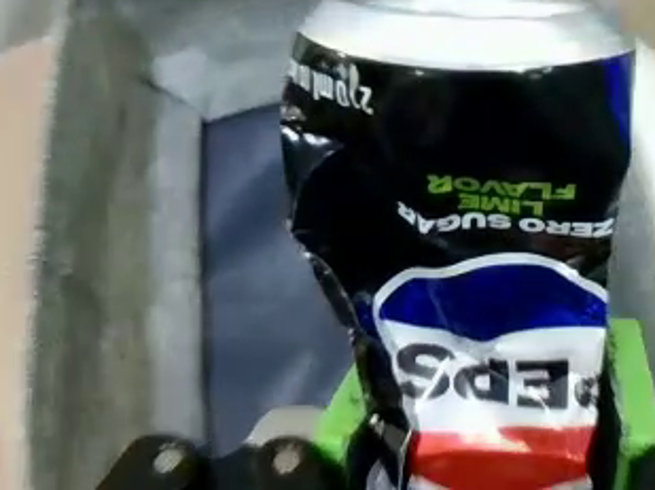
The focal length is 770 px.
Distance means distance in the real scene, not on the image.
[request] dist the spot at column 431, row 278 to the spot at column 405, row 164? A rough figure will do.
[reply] 18 mm
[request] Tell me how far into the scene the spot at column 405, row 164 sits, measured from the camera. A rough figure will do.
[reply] 99 mm
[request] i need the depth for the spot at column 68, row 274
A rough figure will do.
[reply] 286 mm
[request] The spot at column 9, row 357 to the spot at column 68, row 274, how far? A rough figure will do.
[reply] 132 mm
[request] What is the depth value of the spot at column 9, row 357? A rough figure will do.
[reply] 386 mm
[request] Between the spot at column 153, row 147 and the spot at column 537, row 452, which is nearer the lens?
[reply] the spot at column 537, row 452
